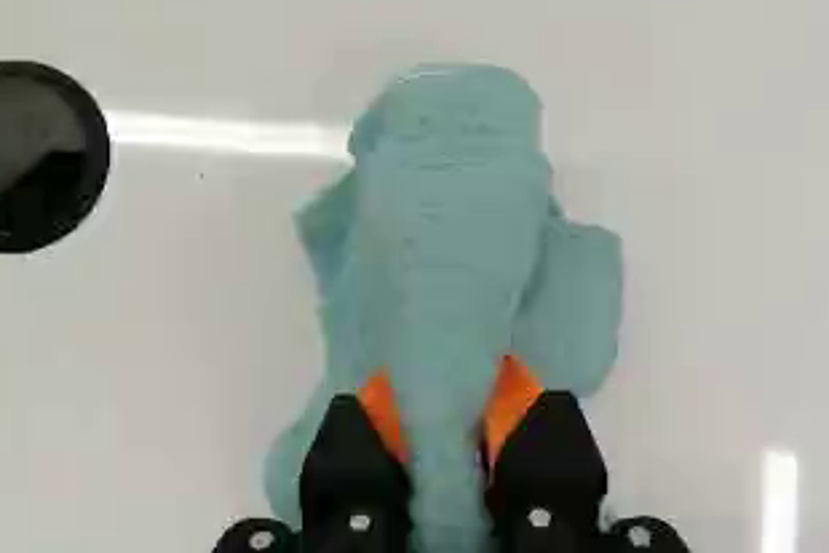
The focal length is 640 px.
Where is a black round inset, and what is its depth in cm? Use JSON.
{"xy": [12, 150], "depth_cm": 29.2}
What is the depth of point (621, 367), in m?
0.287
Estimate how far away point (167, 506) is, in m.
0.283
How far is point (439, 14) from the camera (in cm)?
29.6
